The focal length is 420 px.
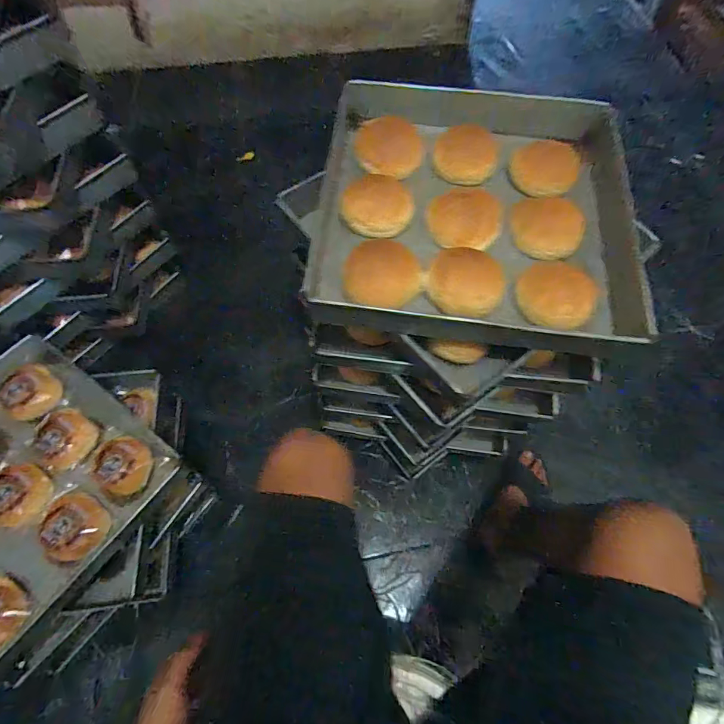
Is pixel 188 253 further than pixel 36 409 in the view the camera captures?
Yes

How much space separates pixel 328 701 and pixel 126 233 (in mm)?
1101

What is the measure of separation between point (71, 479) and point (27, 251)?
46.1 cm

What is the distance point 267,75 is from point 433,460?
3.627 feet

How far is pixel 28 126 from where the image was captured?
710 millimetres

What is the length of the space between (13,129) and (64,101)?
0.348 feet

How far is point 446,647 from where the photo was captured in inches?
32.71

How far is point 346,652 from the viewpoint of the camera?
34.45 inches

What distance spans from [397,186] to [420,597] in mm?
802

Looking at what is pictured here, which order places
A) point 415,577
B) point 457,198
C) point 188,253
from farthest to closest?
1. point 188,253
2. point 415,577
3. point 457,198

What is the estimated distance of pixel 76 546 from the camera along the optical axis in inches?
26.15

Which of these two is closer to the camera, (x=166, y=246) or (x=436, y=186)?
(x=436, y=186)

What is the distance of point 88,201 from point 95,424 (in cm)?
47.4

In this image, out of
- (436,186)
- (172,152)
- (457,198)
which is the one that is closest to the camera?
(457,198)

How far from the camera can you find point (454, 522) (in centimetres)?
93.2

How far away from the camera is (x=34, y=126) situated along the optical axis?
71.6 cm

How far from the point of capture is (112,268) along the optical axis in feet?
3.213

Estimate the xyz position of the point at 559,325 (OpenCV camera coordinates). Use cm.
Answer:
(24.7, -4.6, 52.0)

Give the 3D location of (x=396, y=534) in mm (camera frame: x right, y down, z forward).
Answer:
(78, 386, 936)

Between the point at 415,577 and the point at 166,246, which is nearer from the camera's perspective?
the point at 415,577

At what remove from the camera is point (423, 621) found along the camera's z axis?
86.1 cm

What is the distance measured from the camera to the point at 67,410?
2.493 feet

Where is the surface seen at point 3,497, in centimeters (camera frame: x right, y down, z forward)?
(-58.6, 22.2, 68.6)
